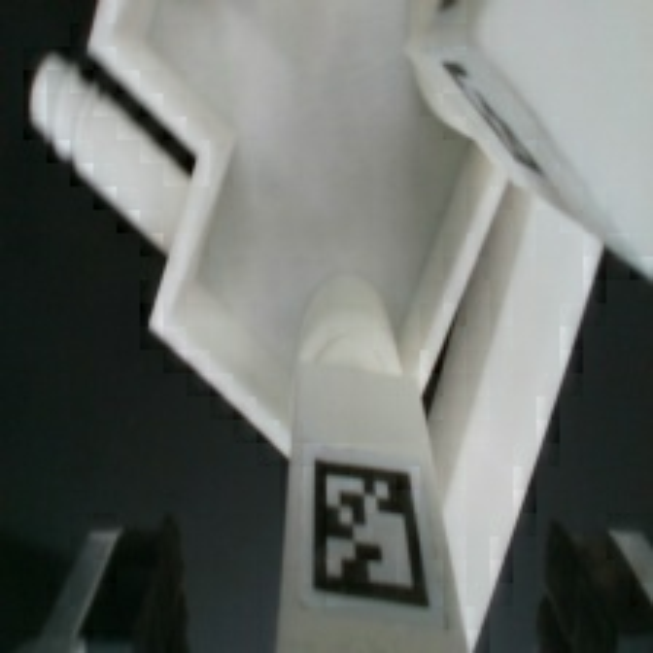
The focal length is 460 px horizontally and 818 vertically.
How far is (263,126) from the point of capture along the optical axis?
0.143 metres

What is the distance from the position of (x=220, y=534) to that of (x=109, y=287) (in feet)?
0.203

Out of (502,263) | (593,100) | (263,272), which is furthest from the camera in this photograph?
(263,272)

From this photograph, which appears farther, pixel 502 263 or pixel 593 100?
pixel 502 263

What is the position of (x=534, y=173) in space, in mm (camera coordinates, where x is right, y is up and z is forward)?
(36, 15, 82)

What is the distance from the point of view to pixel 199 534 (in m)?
0.168

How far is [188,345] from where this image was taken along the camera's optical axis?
0.419ft

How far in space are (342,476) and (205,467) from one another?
8.7 centimetres

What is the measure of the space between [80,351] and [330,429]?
0.103 m

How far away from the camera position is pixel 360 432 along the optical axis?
10.0 cm

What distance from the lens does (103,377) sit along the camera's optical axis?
0.158 m

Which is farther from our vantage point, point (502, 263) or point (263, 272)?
point (263, 272)

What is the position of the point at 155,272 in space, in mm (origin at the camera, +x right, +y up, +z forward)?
(-58, 9, 152)

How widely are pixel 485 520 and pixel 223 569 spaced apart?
0.311ft

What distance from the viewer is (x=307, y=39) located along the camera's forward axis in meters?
0.138

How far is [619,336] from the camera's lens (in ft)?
0.505

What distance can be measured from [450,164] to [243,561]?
10.7cm

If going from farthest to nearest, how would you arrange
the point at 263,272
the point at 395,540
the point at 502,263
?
the point at 263,272
the point at 502,263
the point at 395,540

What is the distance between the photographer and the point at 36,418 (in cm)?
16.1

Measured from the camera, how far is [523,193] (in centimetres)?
11.9

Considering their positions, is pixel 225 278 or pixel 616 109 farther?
pixel 225 278

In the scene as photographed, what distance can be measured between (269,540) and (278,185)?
0.073 meters

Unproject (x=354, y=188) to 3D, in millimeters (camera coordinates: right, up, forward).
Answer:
(7, 24, 145)
